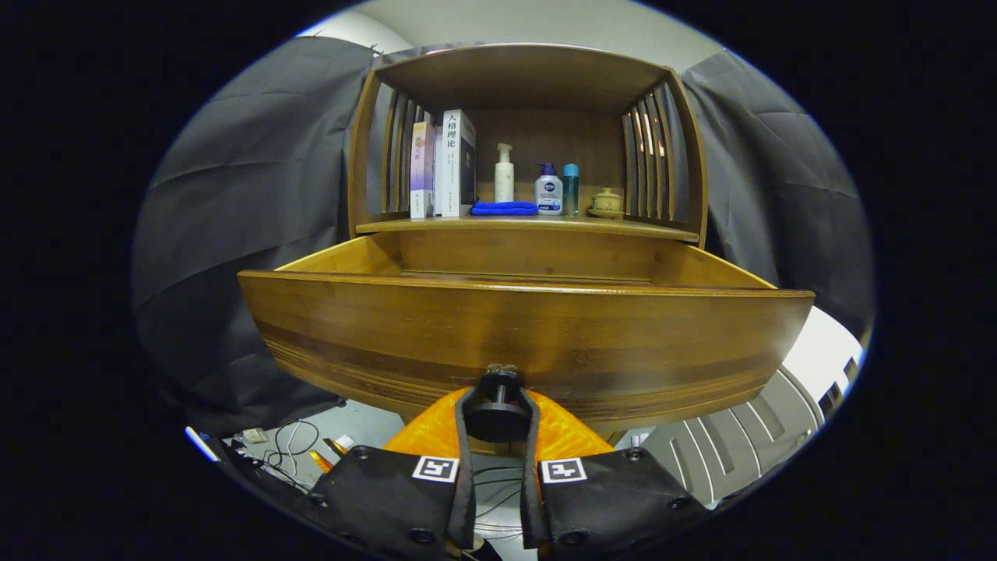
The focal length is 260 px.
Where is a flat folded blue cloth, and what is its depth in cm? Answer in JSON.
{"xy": [505, 208], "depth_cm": 47.8}
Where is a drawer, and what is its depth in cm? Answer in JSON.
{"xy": [522, 327], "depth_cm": 14.1}
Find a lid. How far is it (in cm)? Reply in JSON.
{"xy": [607, 193], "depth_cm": 51.7}
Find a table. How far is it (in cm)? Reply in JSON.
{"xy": [530, 226], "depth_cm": 31.6}
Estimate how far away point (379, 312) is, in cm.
14.7
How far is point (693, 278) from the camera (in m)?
0.279
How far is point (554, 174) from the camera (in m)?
0.493
